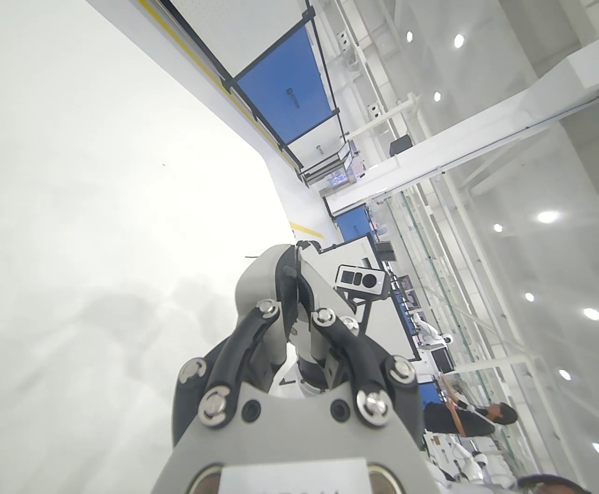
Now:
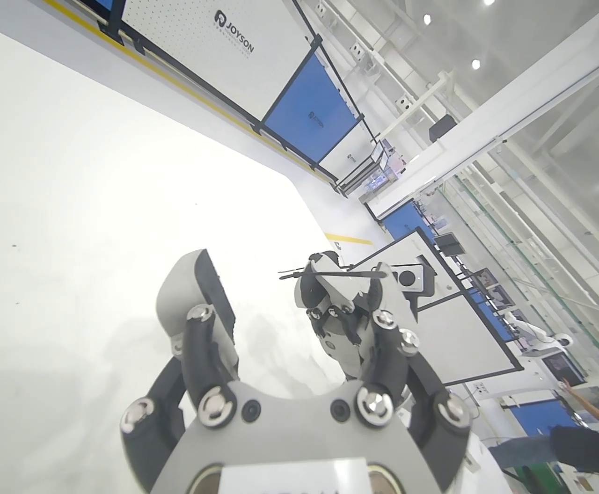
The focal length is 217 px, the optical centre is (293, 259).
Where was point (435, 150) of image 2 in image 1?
[391, 164]
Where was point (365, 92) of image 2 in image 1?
[343, 86]
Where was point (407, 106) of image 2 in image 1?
[376, 115]
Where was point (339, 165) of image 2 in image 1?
[306, 153]
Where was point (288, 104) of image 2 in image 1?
[267, 71]
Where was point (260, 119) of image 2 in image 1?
[233, 75]
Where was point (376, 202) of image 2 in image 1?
[334, 198]
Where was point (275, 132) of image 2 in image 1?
[247, 96]
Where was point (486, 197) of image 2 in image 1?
[420, 216]
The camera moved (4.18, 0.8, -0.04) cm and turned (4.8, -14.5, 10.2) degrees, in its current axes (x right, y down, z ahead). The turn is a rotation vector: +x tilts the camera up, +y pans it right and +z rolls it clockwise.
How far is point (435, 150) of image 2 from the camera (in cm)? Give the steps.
Same point in image 1: (391, 164)
Lens distortion: small
Corrected for the turn = (391, 164) rotated by (-4.8, 14.5, -10.2) degrees = (441, 150)
Disparity in x = 441 - 435 = 6 px, too small to triangulate
Depth by eye ~ 275.4 cm
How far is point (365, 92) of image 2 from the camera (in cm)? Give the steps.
Same point in image 1: (343, 86)
Lens distortion: small
Corrected for the turn = (343, 86) rotated by (-4.8, 14.5, -10.2) degrees = (368, 92)
Disparity in x = 368 - 365 = 3 px, too small to triangulate
Depth by eye ~ 380.3 cm
